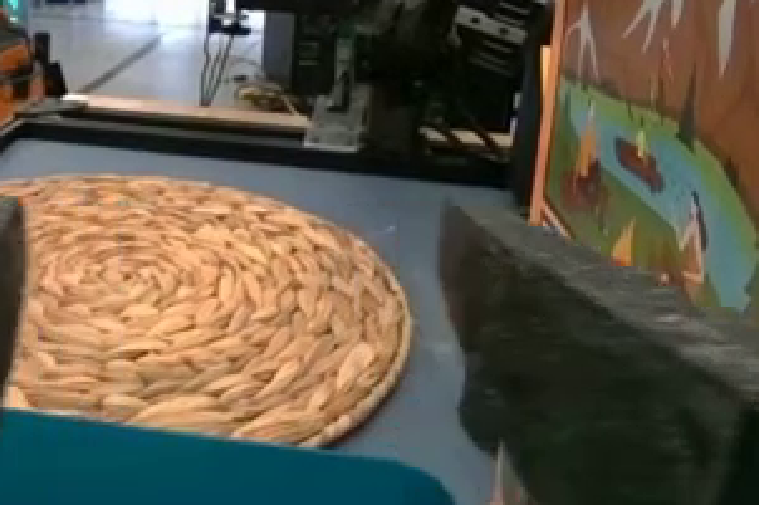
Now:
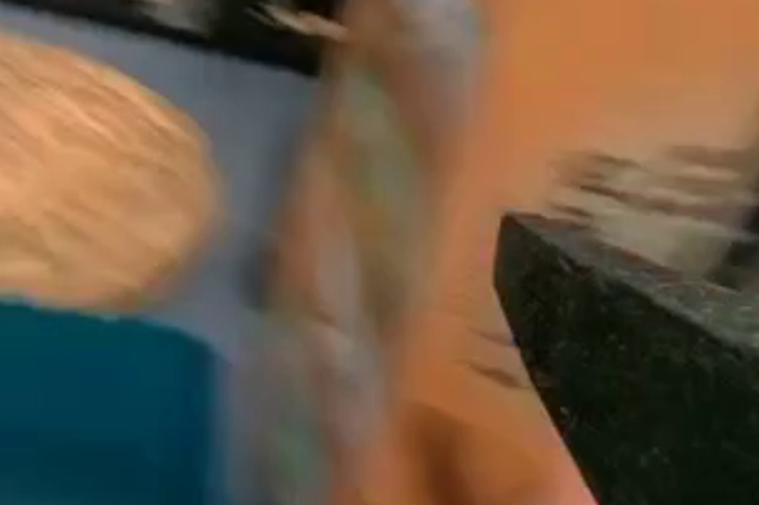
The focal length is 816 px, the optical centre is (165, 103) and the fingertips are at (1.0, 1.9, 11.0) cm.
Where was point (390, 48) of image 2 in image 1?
[616, 42]
